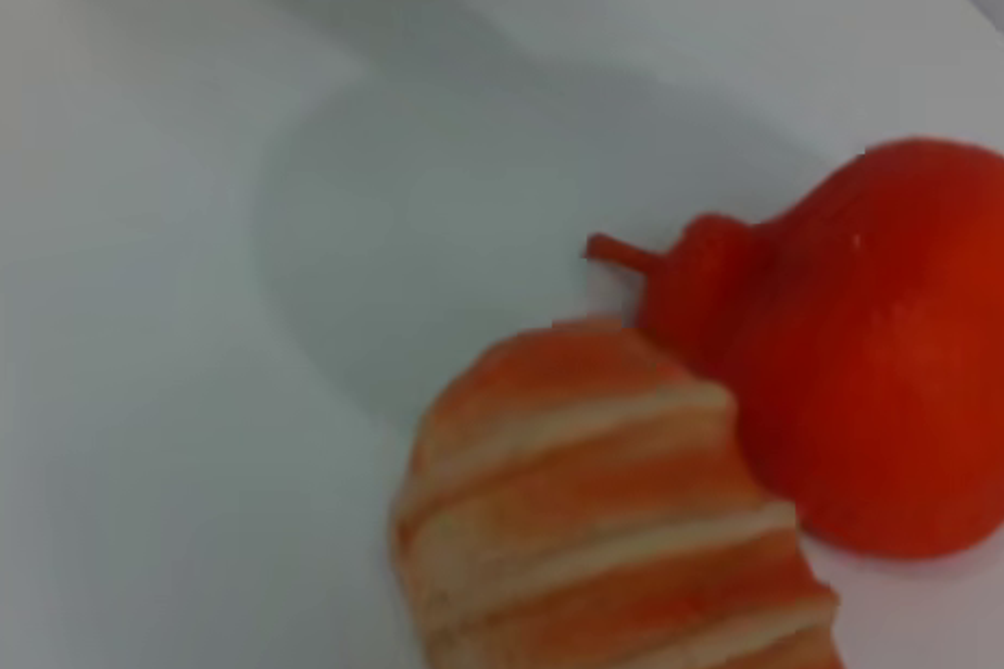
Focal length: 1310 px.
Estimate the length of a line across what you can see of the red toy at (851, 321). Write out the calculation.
Physical span ≈ 6.9 cm
Edges: (811, 192), (927, 558)
Span in the image = √((927 − 811)² + (558 − 192)²) = 384 px
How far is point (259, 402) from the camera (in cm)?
23.4
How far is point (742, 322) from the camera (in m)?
0.23
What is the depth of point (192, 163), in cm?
26.9
